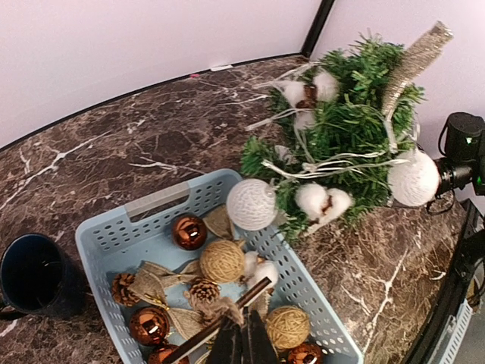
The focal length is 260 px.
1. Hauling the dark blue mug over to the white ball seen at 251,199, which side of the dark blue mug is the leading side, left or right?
right
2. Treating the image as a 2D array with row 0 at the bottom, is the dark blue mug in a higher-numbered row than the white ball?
no
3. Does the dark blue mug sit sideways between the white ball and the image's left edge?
yes
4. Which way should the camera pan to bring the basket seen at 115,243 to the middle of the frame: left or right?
left
